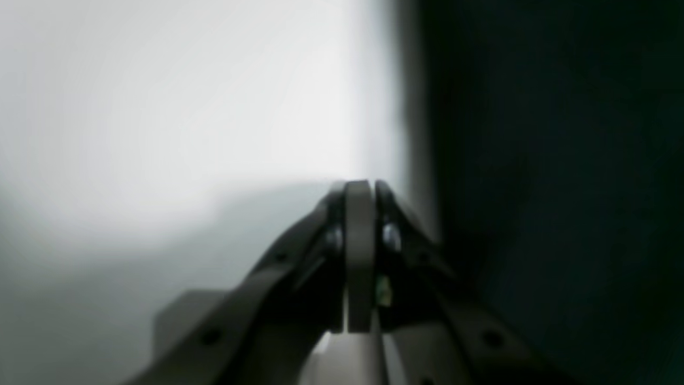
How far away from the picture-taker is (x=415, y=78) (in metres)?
0.132

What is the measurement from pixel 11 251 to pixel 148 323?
51 mm

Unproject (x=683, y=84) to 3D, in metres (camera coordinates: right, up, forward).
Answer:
(0.142, 0.045, 0.142)

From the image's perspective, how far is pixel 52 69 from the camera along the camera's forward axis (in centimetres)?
12.3

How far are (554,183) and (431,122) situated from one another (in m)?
0.058

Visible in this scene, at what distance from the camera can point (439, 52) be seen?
0.132 m

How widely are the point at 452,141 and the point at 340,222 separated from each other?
0.064 m

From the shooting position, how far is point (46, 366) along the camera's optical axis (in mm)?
121

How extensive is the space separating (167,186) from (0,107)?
5.9 centimetres

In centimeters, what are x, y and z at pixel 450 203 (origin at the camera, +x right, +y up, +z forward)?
(4.3, -0.5, 14.0)

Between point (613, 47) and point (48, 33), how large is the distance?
20.8 cm

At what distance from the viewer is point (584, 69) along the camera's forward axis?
0.140 m

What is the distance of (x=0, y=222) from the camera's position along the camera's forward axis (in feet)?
0.399

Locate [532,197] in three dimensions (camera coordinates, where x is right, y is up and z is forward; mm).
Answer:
(78, -2, 142)

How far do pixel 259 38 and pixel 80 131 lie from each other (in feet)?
0.224

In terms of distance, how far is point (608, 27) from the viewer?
0.454ft

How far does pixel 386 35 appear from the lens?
128 millimetres

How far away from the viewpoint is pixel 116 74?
12.5 centimetres
